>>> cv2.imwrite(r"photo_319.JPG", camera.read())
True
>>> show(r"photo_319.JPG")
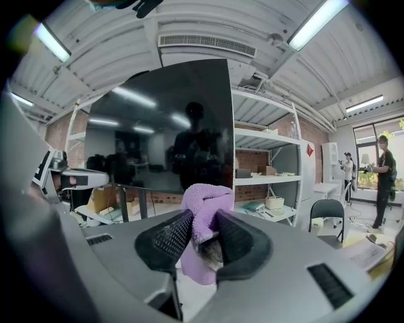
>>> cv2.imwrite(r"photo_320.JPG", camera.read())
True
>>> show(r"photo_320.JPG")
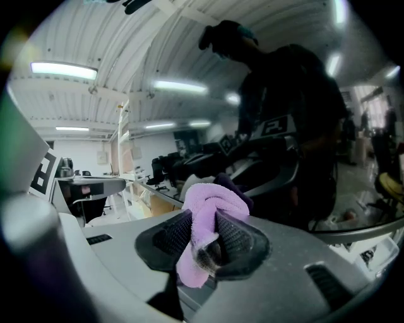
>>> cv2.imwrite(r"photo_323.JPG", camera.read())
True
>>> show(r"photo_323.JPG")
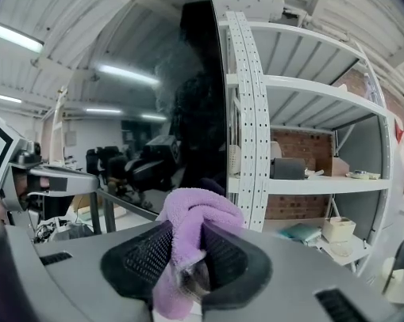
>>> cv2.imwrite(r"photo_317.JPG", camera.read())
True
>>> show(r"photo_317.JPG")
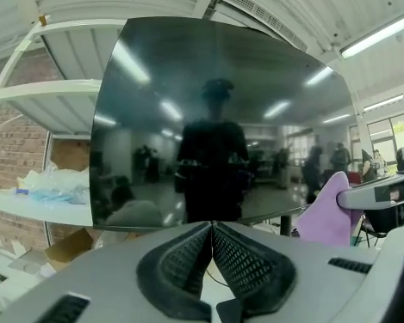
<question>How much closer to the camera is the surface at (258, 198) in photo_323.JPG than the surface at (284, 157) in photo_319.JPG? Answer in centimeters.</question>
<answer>74.6 cm</answer>
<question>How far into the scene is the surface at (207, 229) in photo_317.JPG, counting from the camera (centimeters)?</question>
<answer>Around 10.2 cm</answer>
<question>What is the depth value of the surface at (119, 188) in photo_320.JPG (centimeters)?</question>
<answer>Around 15.5 cm</answer>
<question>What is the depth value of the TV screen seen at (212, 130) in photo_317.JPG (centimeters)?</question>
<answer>Around 35.0 cm</answer>
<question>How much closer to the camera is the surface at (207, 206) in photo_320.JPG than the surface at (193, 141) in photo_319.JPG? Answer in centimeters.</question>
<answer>30.6 cm</answer>
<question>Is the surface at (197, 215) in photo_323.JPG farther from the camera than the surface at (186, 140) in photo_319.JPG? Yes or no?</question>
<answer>No</answer>
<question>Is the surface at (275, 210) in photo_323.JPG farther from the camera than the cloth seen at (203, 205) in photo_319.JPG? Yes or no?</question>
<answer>Yes</answer>
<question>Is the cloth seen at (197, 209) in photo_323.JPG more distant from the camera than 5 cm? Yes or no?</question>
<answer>Yes</answer>
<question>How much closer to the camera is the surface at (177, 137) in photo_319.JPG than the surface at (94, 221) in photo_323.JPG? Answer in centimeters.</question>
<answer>11.4 cm</answer>
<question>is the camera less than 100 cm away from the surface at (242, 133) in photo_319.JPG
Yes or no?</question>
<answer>Yes</answer>
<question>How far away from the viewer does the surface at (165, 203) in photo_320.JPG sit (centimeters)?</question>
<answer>Around 73.3 cm</answer>
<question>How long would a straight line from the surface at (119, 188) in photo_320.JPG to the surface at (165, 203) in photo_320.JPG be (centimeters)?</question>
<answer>Around 66.8 cm</answer>
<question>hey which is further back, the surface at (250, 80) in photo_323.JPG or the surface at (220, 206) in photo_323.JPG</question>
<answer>The surface at (250, 80) in photo_323.JPG</answer>
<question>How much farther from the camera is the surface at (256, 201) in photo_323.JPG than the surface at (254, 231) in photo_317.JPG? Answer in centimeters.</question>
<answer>34.9 cm</answer>
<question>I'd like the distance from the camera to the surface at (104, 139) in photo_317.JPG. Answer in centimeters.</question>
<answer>Around 29.9 cm</answer>
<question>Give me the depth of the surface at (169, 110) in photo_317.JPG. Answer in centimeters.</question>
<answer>Around 33.2 cm</answer>
